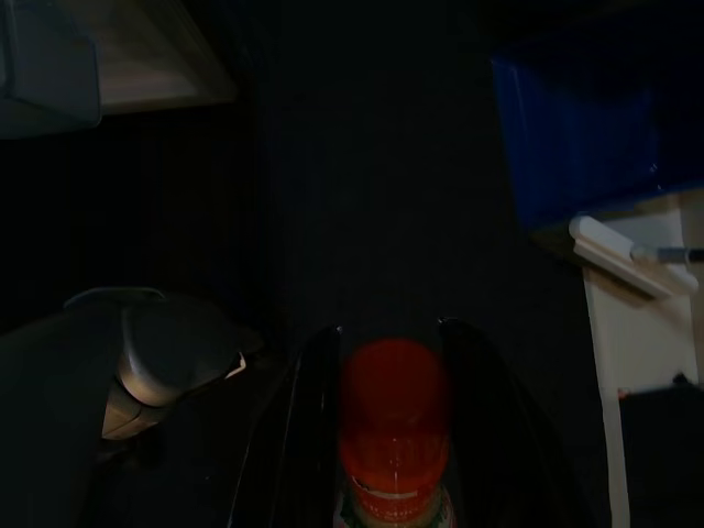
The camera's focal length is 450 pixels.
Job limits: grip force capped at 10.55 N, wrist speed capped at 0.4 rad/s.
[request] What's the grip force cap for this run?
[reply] The grip force cap is 10.55 N.
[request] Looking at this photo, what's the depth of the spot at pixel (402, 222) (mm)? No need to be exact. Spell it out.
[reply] six hundred nine millimetres
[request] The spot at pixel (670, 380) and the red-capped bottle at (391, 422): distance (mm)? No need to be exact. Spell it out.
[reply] six hundred thirteen millimetres
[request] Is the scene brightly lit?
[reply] No, it's very dark overall.
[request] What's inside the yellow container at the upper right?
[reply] That container is blue, and its inside is too dark to make out.
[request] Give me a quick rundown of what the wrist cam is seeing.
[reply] It's a dark scene looking down past two black gripper fingers, with a red-topped object between them at the bottom. There's a blue bin-like container at the upper right with a white T-shaped piece just below it. A rounded grey and metallic object sits at the lower left, and a pale grey container is partly visible in the top left corner.
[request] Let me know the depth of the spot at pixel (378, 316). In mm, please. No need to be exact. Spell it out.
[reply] six hundred eighteen millimetres
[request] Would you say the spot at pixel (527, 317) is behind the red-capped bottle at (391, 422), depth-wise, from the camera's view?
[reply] yes
